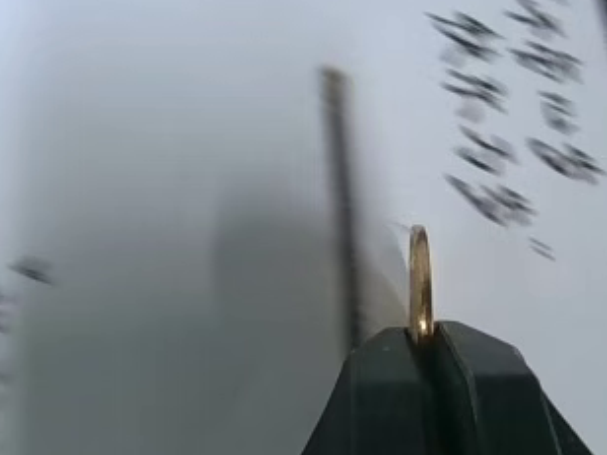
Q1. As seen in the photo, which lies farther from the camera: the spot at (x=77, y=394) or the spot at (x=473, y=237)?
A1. Farther: the spot at (x=473, y=237)

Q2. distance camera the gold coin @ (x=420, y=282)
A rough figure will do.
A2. That's 11 cm.

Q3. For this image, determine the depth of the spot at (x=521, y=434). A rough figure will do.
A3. 7 cm from the camera.

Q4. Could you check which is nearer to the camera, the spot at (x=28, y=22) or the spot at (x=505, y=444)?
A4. The spot at (x=505, y=444) is the nearer one.

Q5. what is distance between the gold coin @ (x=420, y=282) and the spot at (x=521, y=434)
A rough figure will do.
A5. It comes to 4 cm.

